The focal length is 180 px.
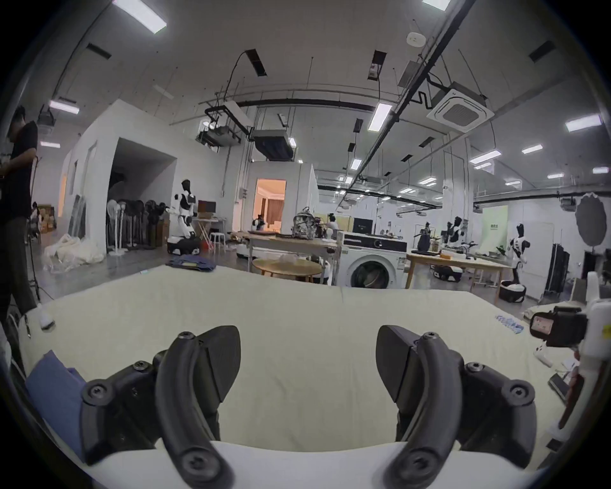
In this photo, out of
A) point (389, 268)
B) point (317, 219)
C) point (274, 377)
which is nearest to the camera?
point (274, 377)

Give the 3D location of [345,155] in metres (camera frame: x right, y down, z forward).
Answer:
(2.059, -4.619, 8.554)

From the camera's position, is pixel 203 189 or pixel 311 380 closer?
pixel 311 380

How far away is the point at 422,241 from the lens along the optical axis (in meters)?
1.92

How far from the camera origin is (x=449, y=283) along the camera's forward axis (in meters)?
3.35

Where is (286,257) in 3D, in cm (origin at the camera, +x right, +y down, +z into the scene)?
(-22.0, 14.1, 206.4)

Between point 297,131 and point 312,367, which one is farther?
point 297,131

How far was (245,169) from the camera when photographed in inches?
241.08

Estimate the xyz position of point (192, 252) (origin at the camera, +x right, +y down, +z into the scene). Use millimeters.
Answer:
(-2321, 153, 3253)

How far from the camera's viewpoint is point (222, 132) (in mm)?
4498

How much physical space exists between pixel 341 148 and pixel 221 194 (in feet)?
20.81

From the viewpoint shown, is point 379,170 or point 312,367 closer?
point 312,367

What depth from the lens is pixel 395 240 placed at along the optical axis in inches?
57.05

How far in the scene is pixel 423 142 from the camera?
20.217 feet

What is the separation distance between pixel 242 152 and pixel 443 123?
6.06m

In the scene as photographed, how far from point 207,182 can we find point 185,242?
9.996ft

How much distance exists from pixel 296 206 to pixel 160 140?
487.2 cm

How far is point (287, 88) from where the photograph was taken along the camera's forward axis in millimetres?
3634

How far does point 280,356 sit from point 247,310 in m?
0.25

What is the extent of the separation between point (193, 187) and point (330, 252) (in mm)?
4995

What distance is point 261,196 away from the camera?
701.0 cm

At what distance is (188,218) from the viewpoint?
10.810ft

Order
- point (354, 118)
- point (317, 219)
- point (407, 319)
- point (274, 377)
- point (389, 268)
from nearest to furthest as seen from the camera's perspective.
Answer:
point (274, 377) < point (407, 319) < point (389, 268) < point (317, 219) < point (354, 118)
